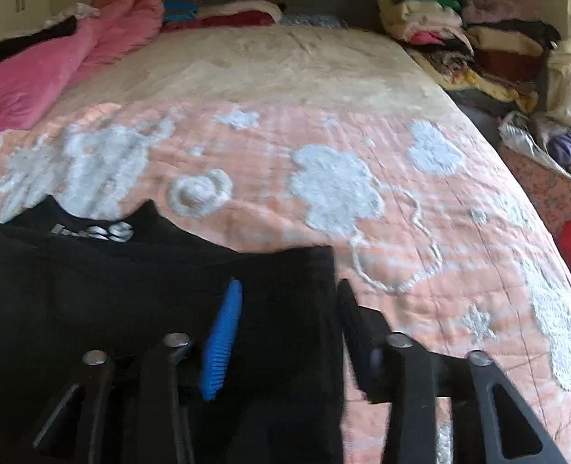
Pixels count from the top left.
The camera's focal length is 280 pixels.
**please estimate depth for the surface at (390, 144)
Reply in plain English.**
Looking through the camera, the surface at (390, 144) is about 35.1 centimetres away.

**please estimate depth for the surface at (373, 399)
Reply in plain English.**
Looking through the camera, the surface at (373, 399) is about 6.8 centimetres away.

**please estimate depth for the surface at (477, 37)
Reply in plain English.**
Looking through the camera, the surface at (477, 37) is about 84.9 centimetres away.

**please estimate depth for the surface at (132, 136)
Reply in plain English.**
Looking through the camera, the surface at (132, 136) is about 33.1 centimetres away.

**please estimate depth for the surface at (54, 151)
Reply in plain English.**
Looking through the camera, the surface at (54, 151) is about 30.8 centimetres away.

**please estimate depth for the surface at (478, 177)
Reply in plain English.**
Looking through the camera, the surface at (478, 177) is about 30.3 centimetres away.

